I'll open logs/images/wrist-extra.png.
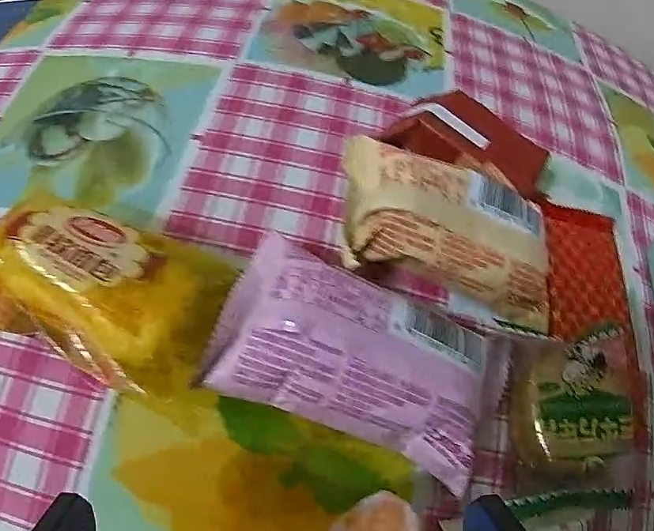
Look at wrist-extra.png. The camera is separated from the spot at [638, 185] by 10.9 inches.
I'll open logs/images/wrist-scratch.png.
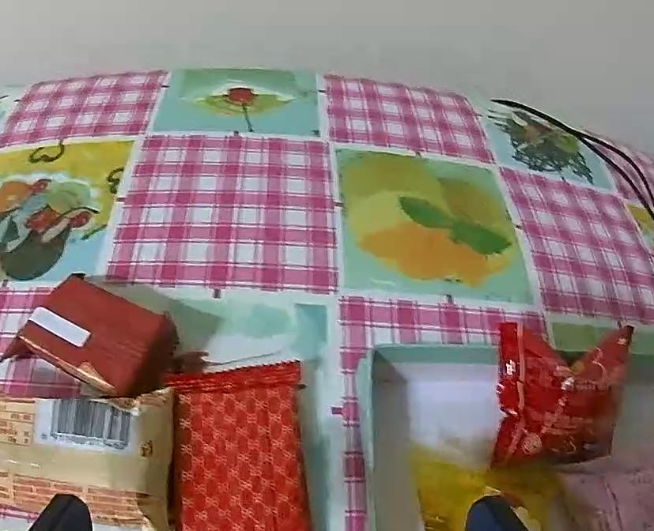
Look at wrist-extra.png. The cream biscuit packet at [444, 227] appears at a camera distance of 6.9 inches.
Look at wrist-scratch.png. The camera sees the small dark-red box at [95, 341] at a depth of 7.5 inches.
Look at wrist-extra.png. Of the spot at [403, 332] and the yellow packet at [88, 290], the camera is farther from the spot at [403, 332].
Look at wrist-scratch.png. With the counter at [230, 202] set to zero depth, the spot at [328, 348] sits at -1.8 inches.
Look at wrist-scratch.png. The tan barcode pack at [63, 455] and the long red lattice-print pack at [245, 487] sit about 2.9 inches from each other.
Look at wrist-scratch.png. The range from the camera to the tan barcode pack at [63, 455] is 5.9 inches.
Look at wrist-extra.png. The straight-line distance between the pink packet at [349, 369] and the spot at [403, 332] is 0.9 inches.
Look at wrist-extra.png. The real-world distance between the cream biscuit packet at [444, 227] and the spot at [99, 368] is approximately 5.1 inches.
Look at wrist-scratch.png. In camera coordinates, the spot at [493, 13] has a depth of 13.6 inches.
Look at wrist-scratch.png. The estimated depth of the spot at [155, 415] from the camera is 6.9 inches.
